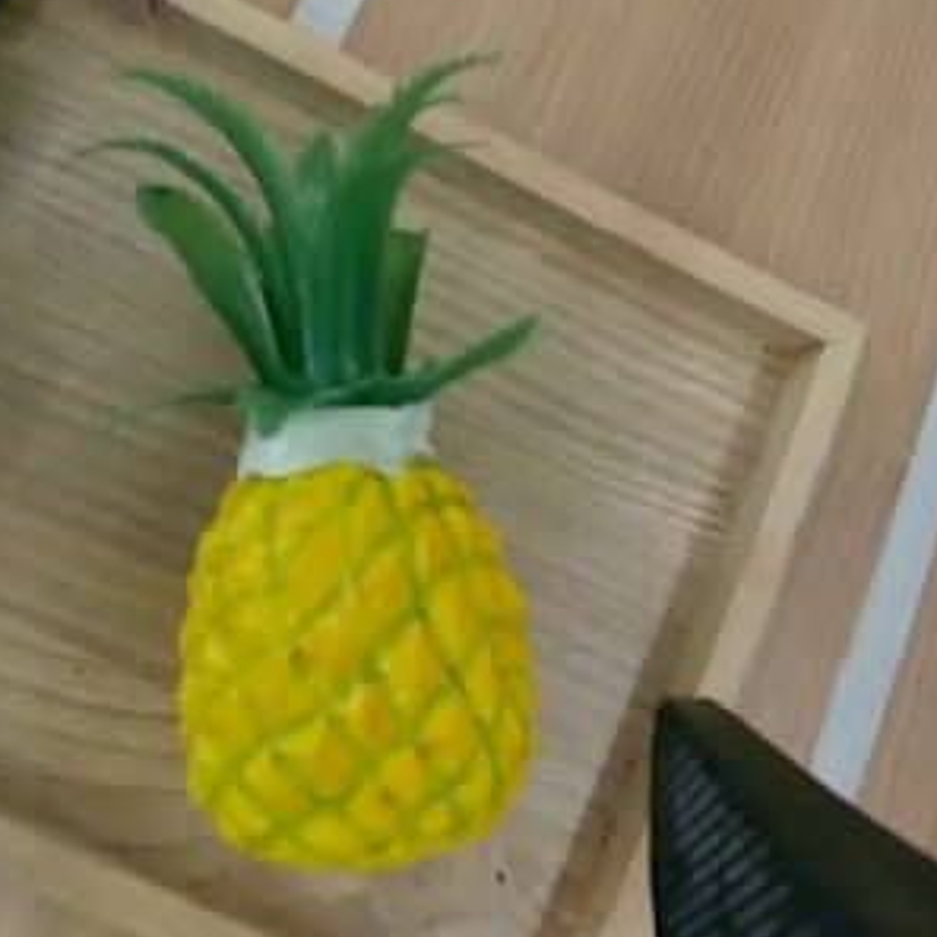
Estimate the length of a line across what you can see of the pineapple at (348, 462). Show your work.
Physical size ≈ 12.0 cm
Opposite edges: (310, 142), (396, 865)
Size in pixels = sqrt((396 - 310)^2 + (865 - 142)^2) = 728 px
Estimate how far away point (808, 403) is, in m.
0.244
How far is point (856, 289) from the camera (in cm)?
27.9
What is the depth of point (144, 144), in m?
0.210
